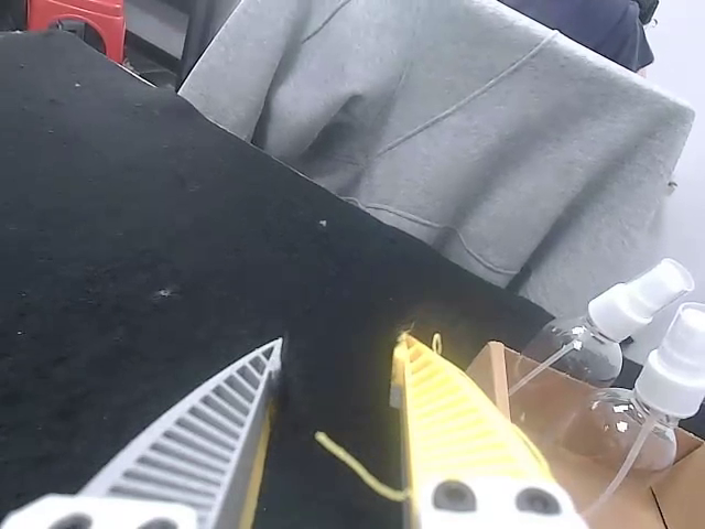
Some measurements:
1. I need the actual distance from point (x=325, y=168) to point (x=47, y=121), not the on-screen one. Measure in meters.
About 0.260 m
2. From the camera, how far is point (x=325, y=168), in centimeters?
About 53.8 cm
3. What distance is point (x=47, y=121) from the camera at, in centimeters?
About 37.2 cm
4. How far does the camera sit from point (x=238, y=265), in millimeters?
About 333 mm
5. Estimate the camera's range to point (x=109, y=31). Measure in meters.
About 0.936 m
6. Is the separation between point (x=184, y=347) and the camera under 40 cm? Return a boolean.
True
